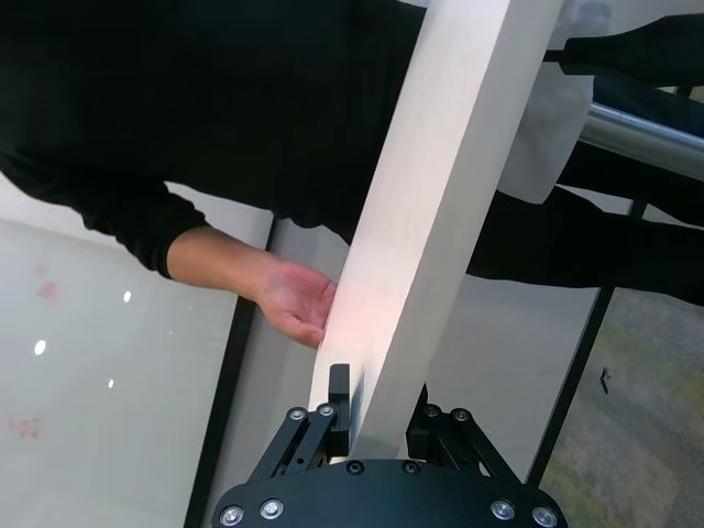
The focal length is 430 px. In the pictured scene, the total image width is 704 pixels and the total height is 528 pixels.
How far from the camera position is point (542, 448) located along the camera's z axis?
136.0 cm

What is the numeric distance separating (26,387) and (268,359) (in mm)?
712

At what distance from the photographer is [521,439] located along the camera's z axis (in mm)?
1363

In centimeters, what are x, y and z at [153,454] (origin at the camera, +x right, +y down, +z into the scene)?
(-59.1, 56.9, 130.9)

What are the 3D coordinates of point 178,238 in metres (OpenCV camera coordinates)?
(-0.228, -0.041, 0.584)

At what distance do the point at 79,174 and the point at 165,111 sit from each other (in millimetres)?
178

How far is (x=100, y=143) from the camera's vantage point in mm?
554

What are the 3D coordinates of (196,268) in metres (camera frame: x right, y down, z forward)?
(-0.196, 0.001, 0.561)

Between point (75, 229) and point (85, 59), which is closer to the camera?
point (85, 59)

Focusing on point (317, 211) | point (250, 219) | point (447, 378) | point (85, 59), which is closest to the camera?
point (85, 59)

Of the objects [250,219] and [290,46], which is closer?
[290,46]

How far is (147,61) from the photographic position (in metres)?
0.497

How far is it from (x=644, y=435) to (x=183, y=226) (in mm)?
1138

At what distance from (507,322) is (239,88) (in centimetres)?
104.5

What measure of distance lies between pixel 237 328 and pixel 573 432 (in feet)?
3.407

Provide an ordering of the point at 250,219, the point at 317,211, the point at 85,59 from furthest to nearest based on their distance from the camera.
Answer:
the point at 250,219 > the point at 317,211 > the point at 85,59

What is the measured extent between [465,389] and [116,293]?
1.063 m

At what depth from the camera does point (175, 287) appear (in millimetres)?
1210

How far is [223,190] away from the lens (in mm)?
636

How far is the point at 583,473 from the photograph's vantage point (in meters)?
1.192

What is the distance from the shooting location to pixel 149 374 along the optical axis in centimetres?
125.7

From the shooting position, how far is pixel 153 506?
1.343 meters

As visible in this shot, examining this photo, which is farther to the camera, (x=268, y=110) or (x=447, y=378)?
(x=447, y=378)
